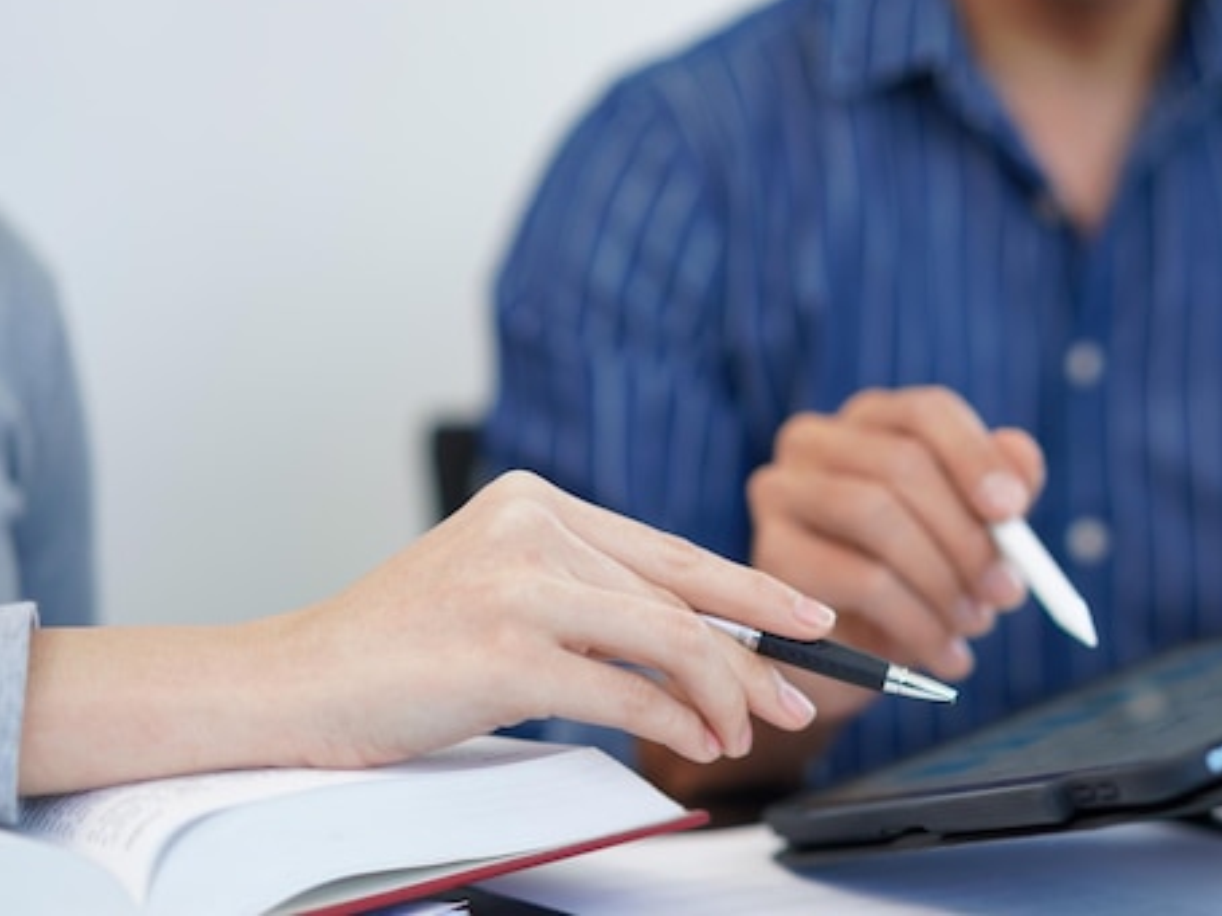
Q1. Planning a pinch grasp on the black pen: how wide is it, in centimetres? Answer in JSON.
A1. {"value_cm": 1.1}

Q2. Along the viewing direction, how far away is the white stylus, in centimetres? Answer in JSON.
A2. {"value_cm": 108.6}

Q3. What's the as-the-crow-flies distance from the black pen near x=839, y=662 to the white stylus near x=1046, y=578, in centimetres? Answer in JSON.
A3. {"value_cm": 16.4}

Q4. What depth does the camera see the black pen at, in centimetres? Answer in JSON.
A4. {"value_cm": 94.1}

